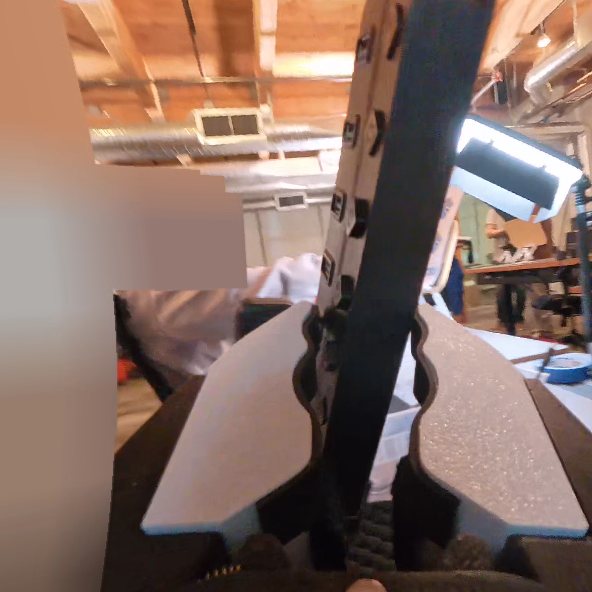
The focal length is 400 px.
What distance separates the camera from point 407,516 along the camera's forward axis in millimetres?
330

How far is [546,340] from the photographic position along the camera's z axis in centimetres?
285.2

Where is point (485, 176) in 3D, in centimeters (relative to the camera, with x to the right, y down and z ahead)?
(41.0, -24.8, 80.8)

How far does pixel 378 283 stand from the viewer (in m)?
0.11

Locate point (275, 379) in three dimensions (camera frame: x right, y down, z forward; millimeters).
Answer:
(-3, 20, 93)

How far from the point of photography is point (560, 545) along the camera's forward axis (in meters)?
0.05

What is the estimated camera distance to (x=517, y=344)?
910 mm

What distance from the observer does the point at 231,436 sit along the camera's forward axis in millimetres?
79

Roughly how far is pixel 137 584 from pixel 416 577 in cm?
3.9

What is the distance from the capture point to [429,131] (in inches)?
3.79

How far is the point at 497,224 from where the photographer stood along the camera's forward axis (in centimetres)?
359.9

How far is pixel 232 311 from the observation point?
19.49 inches

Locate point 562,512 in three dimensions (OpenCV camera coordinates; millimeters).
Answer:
(44, 36, 55)
